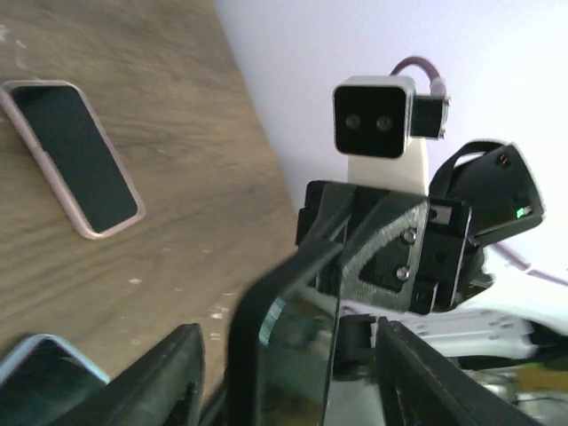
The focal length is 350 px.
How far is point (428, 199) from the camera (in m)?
0.185
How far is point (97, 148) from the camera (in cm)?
35.2
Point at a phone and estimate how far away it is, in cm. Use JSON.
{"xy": [54, 119], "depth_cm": 31.9}
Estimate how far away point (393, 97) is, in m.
0.183
